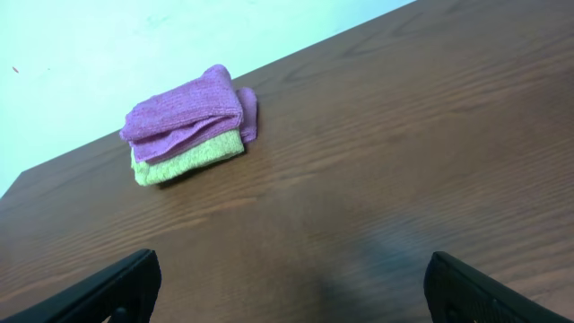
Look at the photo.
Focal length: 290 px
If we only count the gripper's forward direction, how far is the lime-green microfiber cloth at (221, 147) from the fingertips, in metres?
0.276
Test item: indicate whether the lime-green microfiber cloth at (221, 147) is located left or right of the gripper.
left
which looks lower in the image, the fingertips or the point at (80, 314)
the point at (80, 314)
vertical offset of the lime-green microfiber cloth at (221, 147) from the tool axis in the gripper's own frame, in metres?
0.077 down
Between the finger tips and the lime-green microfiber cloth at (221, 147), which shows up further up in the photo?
the lime-green microfiber cloth at (221, 147)
